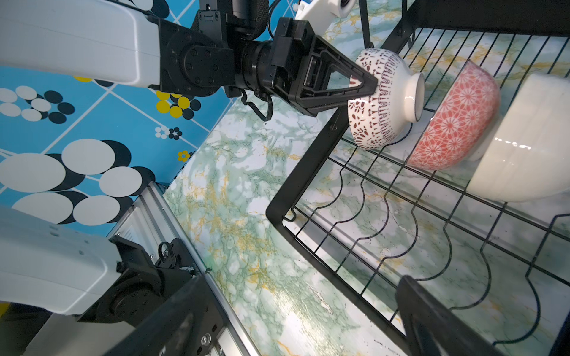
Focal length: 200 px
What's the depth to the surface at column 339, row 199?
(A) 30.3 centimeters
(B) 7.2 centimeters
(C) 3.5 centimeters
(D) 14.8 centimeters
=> A
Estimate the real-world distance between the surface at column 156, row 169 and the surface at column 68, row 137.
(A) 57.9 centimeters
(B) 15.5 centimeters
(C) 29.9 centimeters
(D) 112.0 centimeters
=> B
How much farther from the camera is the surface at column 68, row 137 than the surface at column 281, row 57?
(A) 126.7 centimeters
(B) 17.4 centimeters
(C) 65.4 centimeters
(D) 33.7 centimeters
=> B
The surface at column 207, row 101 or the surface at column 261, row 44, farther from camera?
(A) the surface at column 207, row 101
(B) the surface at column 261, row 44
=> A
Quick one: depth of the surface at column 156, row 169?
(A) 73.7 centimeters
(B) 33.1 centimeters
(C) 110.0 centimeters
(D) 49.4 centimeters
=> D
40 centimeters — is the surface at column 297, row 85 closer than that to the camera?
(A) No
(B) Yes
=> B
